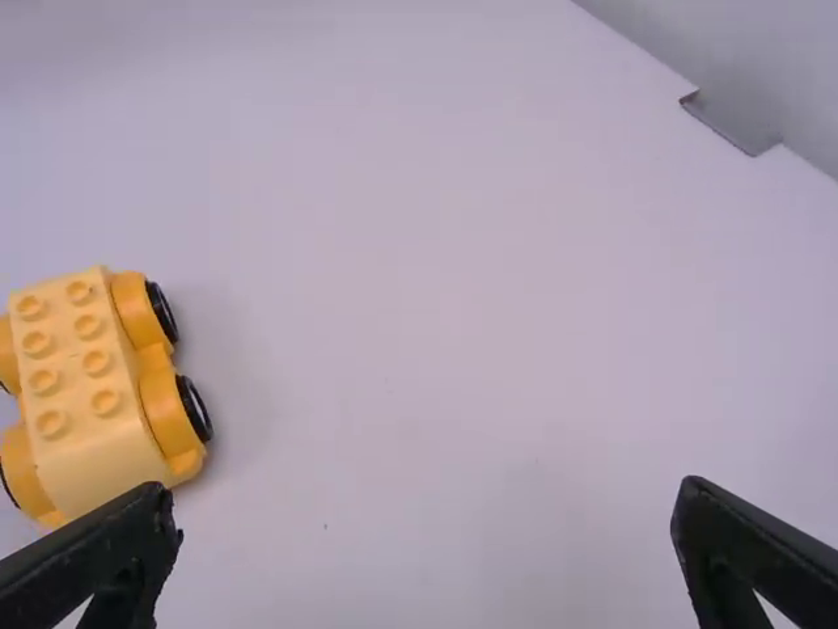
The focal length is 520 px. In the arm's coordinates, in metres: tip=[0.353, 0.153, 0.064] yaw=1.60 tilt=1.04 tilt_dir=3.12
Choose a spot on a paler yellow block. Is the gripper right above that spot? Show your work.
Paler yellow block: at (111, 419)
Going straight down, the gripper lands at: (401, 580)
Error right in the image ≈ -0.095 m
Error up in the image ≈ 0.040 m
Image right, in the arm's axes = (cos(yaw), sin(yaw)) = (cos(1.60), sin(1.60)) = (-0.029, 1.000)
Image up, in the arm's axes = (-sin(yaw), cos(yaw)) = (-1.000, -0.029)
Move = error right * image right + error up * image up = -0.095 * (-0.029, 1.000) + 0.040 * (-1.000, -0.029) = (-0.037, -0.096) m
Goal = tip + move = (0.353, 0.153) + (-0.037, -0.096) = (0.316, 0.057) m
Length of the move = sqrt((-0.037)^2 + (-0.096)^2) = 0.103 m
Lined up (within 0.02 m)? 0.103 >= 0.02, so no
